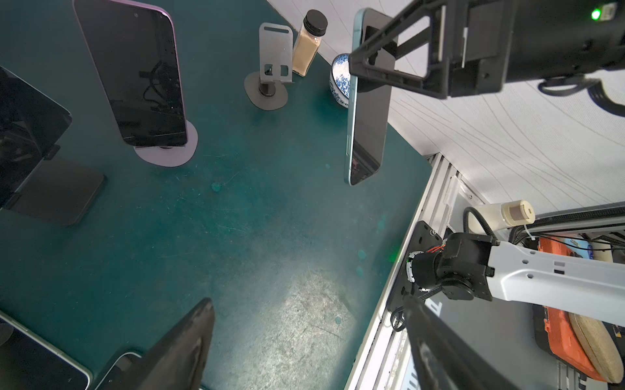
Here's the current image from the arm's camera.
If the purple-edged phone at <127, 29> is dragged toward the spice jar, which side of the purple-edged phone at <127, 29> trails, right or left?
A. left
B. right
A
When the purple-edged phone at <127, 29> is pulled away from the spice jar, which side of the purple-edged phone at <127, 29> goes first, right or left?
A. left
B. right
A
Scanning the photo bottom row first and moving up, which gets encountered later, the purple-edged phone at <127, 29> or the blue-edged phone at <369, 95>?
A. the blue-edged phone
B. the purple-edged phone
B
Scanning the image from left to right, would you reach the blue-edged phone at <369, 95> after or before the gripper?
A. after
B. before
A
